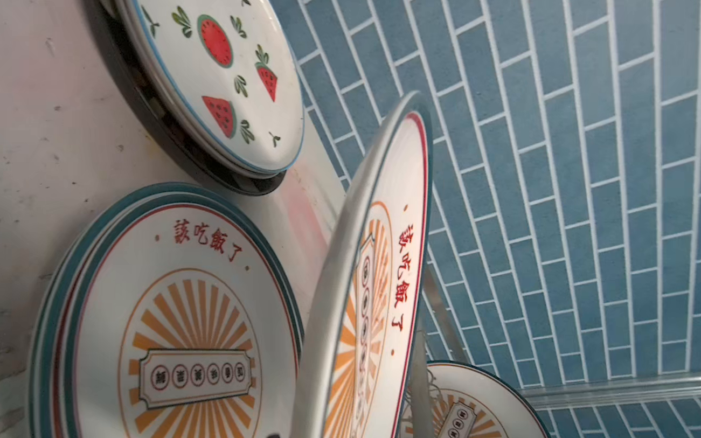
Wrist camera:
Prompt: Need depth of pixel <507, 24> from the camera. Use centimeters.
Response: 51.8 centimeters.

Prompt: Which object, pixel <374, 156> or pixel <293, 96>, has more distance to the camera?
Response: Pixel <293, 96> is deeper.

Prompt: So how far away from us is pixel <529, 259> in this picture? Use centimeters.
Response: Approximately 71.2 centimeters.

